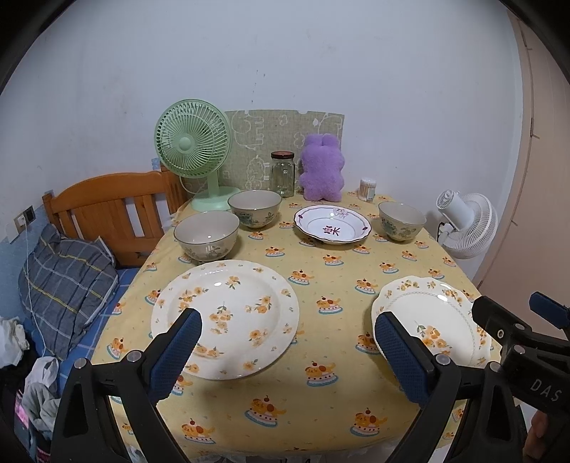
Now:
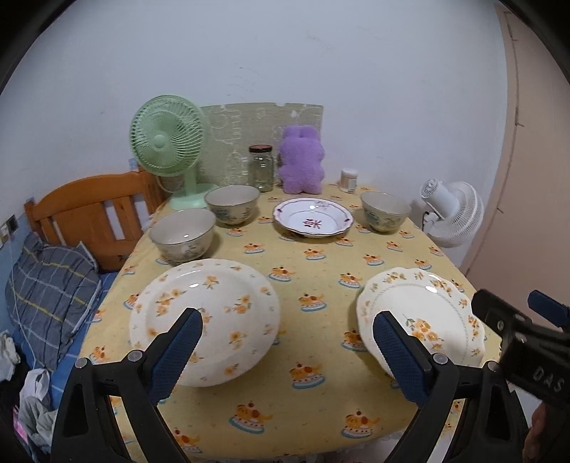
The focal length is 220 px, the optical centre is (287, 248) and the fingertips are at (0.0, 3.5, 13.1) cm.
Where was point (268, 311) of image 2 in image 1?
[288, 312]
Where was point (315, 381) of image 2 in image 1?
[328, 379]
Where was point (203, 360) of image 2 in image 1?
[223, 355]
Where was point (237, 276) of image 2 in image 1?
[258, 277]
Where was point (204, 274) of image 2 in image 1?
[227, 274]
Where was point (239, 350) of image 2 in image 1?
[258, 347]
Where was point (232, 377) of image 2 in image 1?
[250, 372]
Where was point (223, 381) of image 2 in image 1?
[242, 376]
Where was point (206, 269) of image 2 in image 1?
[228, 269]
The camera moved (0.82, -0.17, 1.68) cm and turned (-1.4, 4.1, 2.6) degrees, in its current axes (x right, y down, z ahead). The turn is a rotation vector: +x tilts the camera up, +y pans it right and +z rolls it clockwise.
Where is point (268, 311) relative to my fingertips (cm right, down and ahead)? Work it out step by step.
In image 1: (288, 312)
Lens distortion: small
With the camera's turn undone = (288, 312) rotated by (1.4, -4.1, -2.6) degrees = (275, 307)
Parallax in x = 275 - 268 = 7 px, too small to triangulate
Depth by eye: about 26.2 cm
Right of the camera: about -2.3 cm
Down from the camera: about 7.8 cm
Offset = (right, down, depth) - fingertips = (-2.3, 7.8, 26.2) - (0.0, 3.5, 13.1) = (-2.3, 4.3, 13.1) cm
Is that point where the fingertips would close? no
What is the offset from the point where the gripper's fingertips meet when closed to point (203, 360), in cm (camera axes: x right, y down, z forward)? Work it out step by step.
In image 1: (223, 355)
Lens distortion: too large to triangulate
Depth by eye: about 21.9 cm
Right of the camera: about -9.7 cm
Down from the camera: about 13.0 cm
Offset = (right, down, depth) - fingertips = (-9.7, 13.0, 21.9) - (0.0, 3.5, 13.1) = (-9.7, 9.5, 8.8) cm
Is that point where the fingertips would close? no
